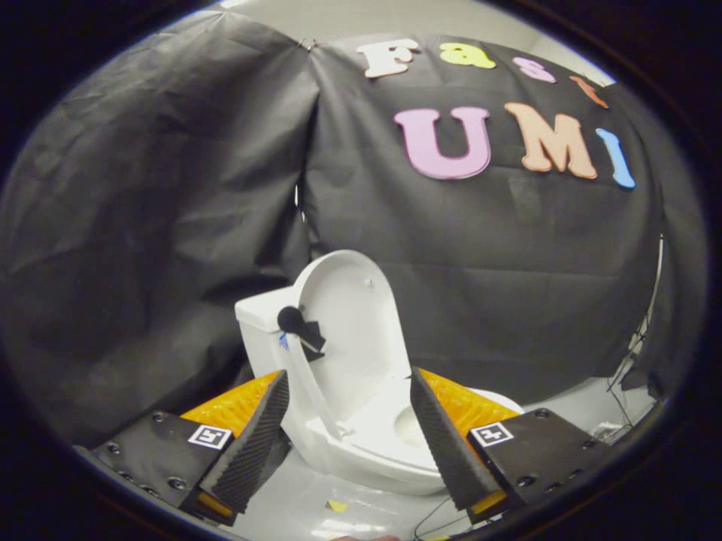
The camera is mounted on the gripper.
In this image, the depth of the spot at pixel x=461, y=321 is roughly 73.5 cm.
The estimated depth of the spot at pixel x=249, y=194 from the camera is 61.4 cm.
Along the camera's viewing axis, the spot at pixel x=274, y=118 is 62.1 cm out.
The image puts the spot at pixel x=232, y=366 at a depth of 52.3 cm.
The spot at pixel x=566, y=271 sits 59.0 cm from the camera.
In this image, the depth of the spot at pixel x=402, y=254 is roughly 77.0 cm.
